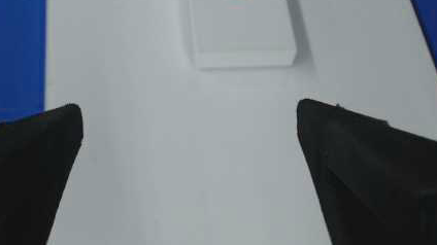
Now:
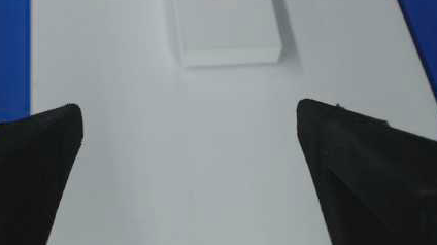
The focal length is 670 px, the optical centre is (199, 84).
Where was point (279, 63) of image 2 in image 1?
[294, 66]
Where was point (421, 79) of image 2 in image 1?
[435, 85]
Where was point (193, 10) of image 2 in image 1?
[208, 12]
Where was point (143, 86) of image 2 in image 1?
[157, 87]
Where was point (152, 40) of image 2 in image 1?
[166, 41]
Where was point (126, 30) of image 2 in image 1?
[140, 30]
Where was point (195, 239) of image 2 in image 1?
[207, 241]
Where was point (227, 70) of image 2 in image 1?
[241, 72]
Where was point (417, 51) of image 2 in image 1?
[432, 57]
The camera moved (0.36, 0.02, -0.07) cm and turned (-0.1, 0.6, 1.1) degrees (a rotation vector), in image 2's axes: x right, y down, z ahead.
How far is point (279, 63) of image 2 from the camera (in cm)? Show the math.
Match in image 1: (294, 66)
Lens distortion: small
Corrected for the turn = (294, 66) rotated by (0.1, -0.6, -1.1) degrees = (286, 63)
Parallax in x = 286 - 279 = 7 px, too small to triangulate
Depth by eye ≈ 39.3 cm
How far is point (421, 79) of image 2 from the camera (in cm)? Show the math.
Match in image 1: (435, 85)
Lens distortion: small
Corrected for the turn = (435, 85) rotated by (0.1, -0.6, -1.1) degrees = (427, 79)
Parallax in x = 427 - 421 = 6 px, too small to triangulate
Depth by eye ≈ 39.3 cm
